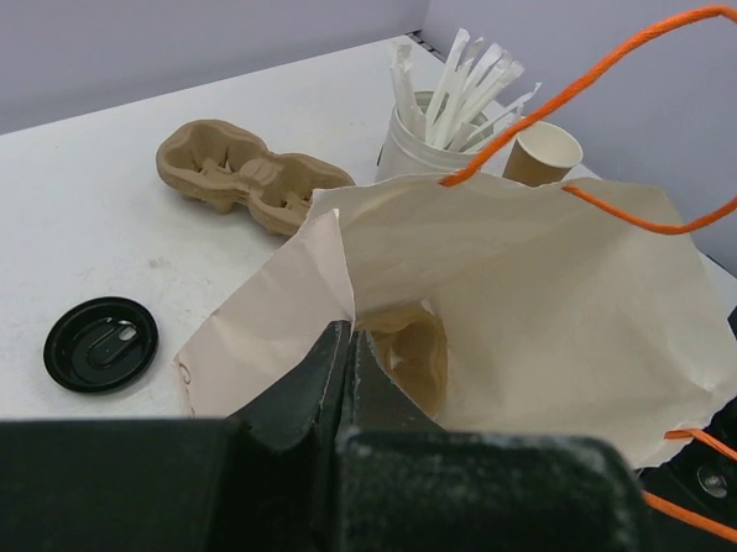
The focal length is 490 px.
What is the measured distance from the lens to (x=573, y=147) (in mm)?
628

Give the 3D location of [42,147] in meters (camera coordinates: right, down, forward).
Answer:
(-0.381, -0.150, 0.561)

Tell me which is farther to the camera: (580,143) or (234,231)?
(580,143)

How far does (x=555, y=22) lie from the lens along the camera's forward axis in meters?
0.750

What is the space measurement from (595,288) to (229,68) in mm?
636

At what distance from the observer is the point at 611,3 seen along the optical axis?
68.0cm

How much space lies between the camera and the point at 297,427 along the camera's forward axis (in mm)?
73

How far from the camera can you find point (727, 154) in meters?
0.644

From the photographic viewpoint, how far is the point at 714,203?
677 mm

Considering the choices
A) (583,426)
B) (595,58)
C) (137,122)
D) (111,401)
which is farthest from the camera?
(595,58)

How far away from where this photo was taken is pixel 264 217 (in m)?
0.503

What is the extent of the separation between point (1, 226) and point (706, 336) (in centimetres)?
60.7

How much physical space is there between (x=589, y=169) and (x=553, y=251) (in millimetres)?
560

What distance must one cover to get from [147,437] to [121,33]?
0.700 meters

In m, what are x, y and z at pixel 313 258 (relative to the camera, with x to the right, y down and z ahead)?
(-0.018, -0.006, 0.157)

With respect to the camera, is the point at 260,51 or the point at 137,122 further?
the point at 260,51

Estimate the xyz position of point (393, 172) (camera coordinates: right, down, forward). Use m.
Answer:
(0.026, -0.108, 0.510)

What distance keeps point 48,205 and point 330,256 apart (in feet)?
1.629

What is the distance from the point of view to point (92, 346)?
0.424 m

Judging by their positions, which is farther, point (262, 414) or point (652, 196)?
point (652, 196)

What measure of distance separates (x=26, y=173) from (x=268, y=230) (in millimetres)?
275

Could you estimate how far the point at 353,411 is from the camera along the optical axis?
0.268 feet

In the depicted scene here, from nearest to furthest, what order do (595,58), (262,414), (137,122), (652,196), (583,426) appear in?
(262,414) → (652,196) → (583,426) → (137,122) → (595,58)
